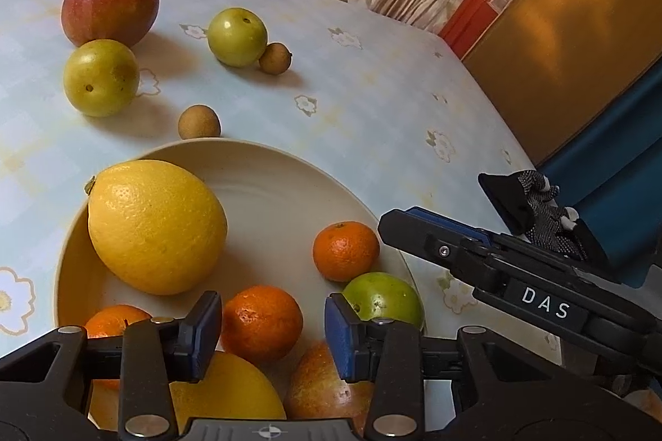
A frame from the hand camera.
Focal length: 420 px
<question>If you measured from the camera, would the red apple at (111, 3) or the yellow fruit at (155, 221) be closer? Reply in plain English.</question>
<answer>The yellow fruit, I think.</answer>
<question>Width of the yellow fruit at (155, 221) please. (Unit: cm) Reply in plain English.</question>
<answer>6.0 centimeters wide.</answer>
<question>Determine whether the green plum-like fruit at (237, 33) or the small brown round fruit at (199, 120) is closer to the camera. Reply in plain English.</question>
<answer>Pretty sure it's the small brown round fruit.</answer>
